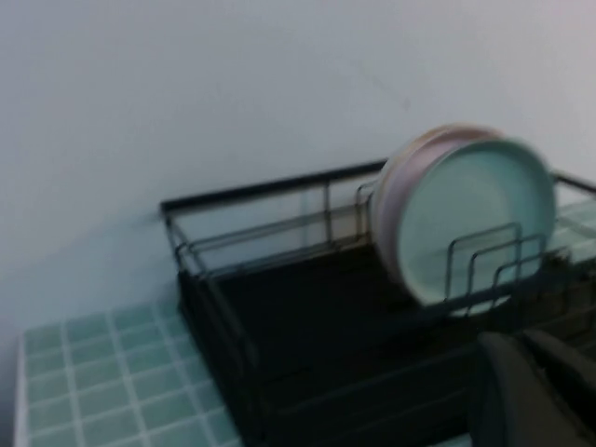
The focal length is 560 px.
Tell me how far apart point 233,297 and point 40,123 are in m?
0.235

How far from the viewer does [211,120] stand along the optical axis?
1.806 feet

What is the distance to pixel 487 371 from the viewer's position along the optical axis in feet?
0.335

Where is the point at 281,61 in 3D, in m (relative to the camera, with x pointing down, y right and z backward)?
(-0.164, -0.010, -0.550)

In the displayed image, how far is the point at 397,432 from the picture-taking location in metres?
0.417

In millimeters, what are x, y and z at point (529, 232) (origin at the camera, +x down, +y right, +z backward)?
(1, 223, -535)

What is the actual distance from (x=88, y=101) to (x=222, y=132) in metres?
0.126

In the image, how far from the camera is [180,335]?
1.819 feet

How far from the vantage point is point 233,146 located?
57.2 centimetres

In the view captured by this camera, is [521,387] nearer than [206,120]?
Yes

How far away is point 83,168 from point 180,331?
182 millimetres

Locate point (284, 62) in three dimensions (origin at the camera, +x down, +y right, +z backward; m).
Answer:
(-0.164, -0.007, -0.551)

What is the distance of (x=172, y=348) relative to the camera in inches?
21.15

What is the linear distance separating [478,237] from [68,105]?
0.385 metres

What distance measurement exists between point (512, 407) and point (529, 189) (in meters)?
0.489

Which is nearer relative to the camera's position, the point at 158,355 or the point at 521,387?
the point at 521,387

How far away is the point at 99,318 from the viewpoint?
0.578 meters

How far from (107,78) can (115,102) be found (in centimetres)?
2.3

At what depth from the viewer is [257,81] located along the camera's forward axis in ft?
1.802

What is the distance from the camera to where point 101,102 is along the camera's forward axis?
0.503 m
